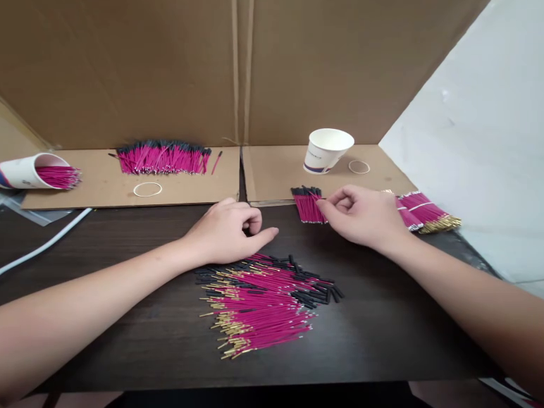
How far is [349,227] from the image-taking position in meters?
0.31

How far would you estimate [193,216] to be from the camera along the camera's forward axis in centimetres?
36.8

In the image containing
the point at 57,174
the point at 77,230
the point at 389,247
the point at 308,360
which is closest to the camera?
the point at 308,360

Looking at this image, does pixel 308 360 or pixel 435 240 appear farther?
pixel 435 240

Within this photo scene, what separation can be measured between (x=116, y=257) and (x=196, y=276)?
13.4cm

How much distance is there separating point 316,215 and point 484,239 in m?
0.24

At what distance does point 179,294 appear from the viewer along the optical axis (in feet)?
0.87

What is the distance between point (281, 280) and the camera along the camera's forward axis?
293 mm

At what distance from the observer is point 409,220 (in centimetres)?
36.5

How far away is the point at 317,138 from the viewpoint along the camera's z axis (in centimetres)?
40.1

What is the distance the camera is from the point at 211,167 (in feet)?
1.42

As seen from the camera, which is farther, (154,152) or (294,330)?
(154,152)

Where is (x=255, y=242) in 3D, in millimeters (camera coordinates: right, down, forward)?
(-23, 68, 289)

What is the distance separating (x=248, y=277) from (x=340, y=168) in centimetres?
34.1

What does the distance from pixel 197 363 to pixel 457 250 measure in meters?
0.42

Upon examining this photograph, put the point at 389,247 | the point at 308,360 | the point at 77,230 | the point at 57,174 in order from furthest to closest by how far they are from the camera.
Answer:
the point at 57,174 > the point at 77,230 > the point at 389,247 > the point at 308,360

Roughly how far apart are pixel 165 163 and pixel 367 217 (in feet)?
1.17

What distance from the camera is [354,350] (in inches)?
9.72

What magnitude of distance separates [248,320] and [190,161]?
1.203ft

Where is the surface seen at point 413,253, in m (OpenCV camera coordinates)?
(0.167, 0.078, 0.279)

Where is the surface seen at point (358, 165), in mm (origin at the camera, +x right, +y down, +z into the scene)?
(176, -103, 494)

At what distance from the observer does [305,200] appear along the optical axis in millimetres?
408
